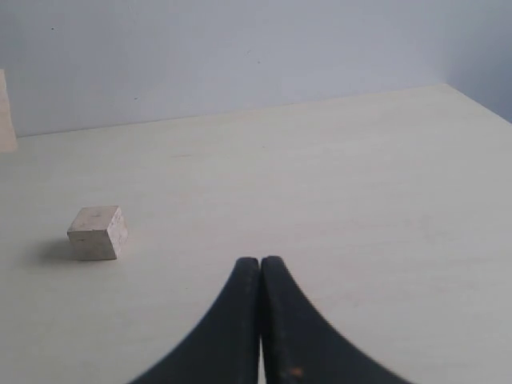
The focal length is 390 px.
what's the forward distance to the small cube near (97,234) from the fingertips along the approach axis 23.4 centimeters
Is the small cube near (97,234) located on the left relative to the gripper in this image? yes
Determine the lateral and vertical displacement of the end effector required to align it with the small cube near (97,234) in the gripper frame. left 14.8 centimeters; down 10.9 centimeters
